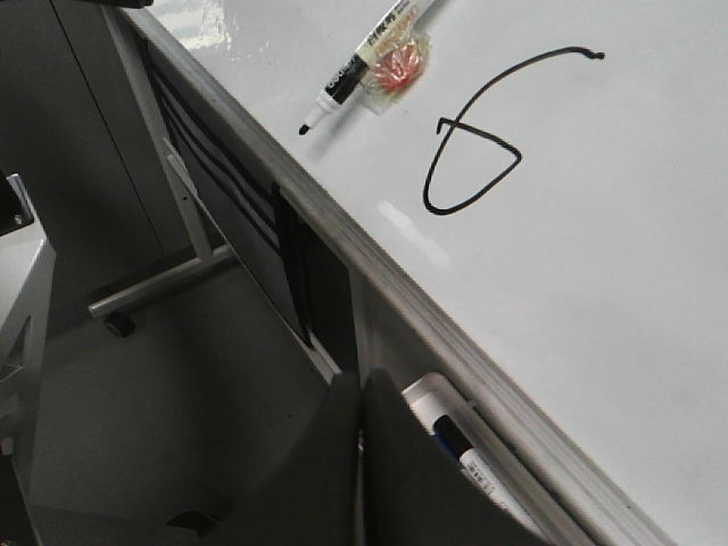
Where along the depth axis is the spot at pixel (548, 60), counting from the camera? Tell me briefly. Roughly 278 millimetres.
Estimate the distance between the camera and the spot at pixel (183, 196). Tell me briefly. Close to 1172 millimetres.
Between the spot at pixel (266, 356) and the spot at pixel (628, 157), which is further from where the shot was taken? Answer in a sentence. It would be the spot at pixel (266, 356).
